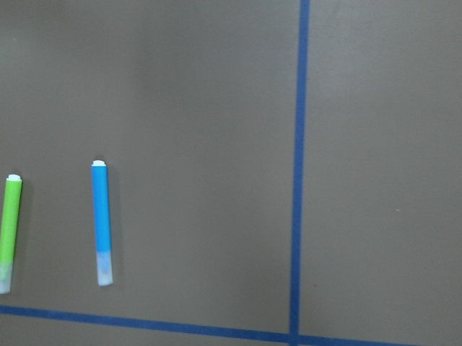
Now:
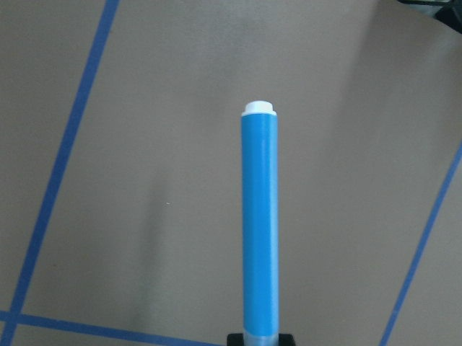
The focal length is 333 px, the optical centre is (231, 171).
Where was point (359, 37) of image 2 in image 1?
out of view
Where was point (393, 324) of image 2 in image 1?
out of view
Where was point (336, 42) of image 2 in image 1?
out of view
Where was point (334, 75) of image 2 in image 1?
out of view
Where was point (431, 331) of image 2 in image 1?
out of view
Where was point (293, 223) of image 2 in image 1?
out of view
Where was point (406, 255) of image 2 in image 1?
out of view
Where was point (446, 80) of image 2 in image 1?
out of view
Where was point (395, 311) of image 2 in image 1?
out of view
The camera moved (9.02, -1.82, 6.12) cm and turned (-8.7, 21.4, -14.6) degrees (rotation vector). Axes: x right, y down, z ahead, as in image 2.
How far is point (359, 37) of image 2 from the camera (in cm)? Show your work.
Same point in image 1: out of view, so can't triangulate
Depth ≈ 32.6 cm
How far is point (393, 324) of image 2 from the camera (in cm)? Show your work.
Same point in image 1: out of view, so can't triangulate
Depth ≈ 38.9 cm
